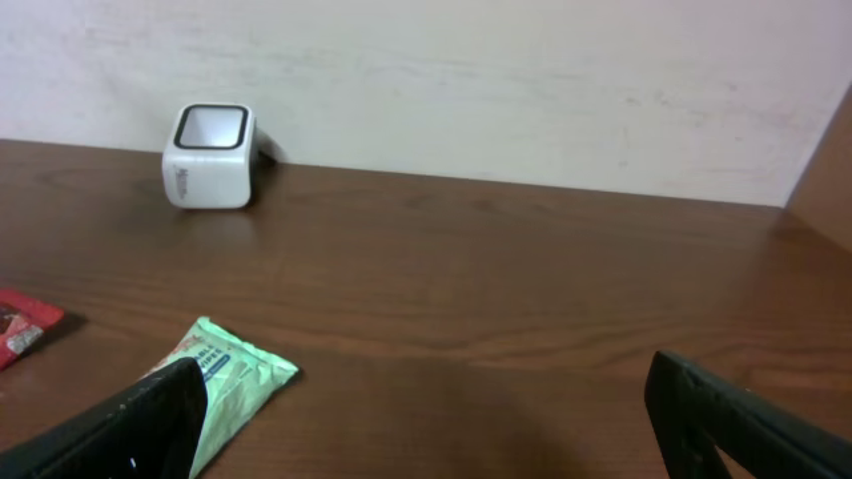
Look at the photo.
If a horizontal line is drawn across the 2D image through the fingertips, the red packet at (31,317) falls above it.
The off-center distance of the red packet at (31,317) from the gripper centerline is 0.265 meters left.
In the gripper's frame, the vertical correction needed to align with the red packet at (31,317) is 0.097 meters down.
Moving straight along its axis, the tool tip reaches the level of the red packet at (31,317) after 0.166 meters.
